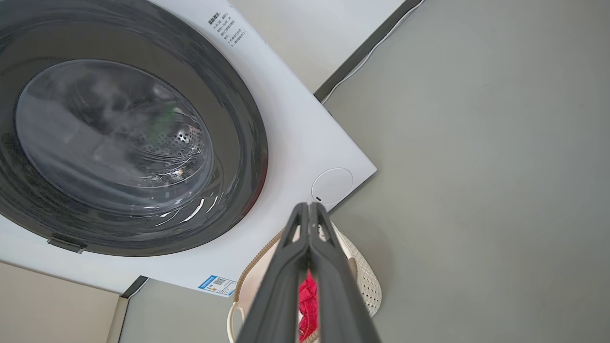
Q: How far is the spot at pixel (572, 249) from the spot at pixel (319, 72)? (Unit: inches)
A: ~35.1 in
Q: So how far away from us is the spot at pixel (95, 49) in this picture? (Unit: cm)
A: Depth: 33.6 cm.
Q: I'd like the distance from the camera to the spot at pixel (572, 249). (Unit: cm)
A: The spot at pixel (572, 249) sits about 31.6 cm away.
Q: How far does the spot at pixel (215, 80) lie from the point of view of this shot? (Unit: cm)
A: I'd say 38.7 cm.
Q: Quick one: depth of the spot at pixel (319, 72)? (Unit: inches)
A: About 38.9 in from the camera.
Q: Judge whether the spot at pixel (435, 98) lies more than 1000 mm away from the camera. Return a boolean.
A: False
